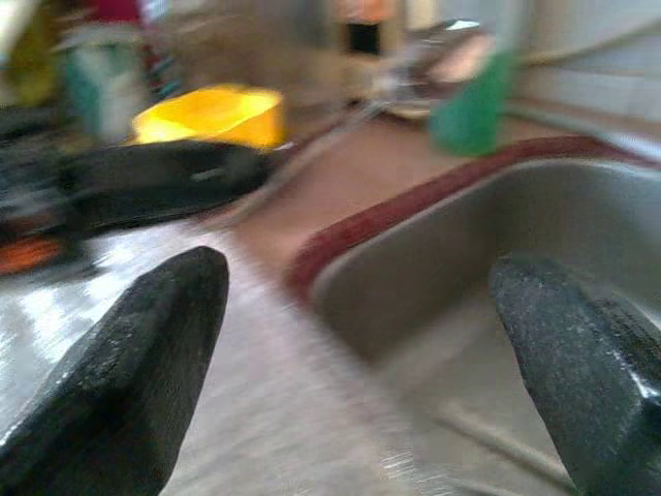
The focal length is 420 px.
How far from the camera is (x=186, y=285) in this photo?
0.253ft

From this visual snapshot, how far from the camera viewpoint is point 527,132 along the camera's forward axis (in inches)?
15.32

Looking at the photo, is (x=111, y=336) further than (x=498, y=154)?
No

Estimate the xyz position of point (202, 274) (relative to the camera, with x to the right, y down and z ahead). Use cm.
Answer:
(-2.6, 0.7, 8.6)

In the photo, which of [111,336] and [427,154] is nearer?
[111,336]

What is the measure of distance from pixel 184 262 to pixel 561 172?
36.9 centimetres

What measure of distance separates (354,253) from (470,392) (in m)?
0.17

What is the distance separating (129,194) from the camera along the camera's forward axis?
0.15m

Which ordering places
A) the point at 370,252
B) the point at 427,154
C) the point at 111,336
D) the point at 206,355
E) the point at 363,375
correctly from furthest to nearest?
the point at 427,154
the point at 370,252
the point at 363,375
the point at 206,355
the point at 111,336

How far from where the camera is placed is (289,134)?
0.43 m

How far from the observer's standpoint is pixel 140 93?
1.429 feet

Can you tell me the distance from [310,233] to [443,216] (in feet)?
0.39

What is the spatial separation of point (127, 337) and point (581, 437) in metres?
0.07

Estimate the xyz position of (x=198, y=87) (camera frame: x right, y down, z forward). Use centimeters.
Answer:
(-13.4, -16.1, 42.9)

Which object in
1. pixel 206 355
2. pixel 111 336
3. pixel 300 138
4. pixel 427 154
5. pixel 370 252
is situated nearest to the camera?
pixel 111 336

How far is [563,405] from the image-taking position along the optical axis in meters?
0.07

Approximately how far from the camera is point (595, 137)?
362mm

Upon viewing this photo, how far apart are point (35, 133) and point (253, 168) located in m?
0.07

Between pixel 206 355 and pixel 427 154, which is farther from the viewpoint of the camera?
pixel 427 154

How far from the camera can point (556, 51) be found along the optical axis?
0.42 meters

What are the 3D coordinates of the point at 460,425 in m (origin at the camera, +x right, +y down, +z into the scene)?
(0.104, 0.143, 0.324)

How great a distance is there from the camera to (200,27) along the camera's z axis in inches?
15.83

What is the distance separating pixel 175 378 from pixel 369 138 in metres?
0.35
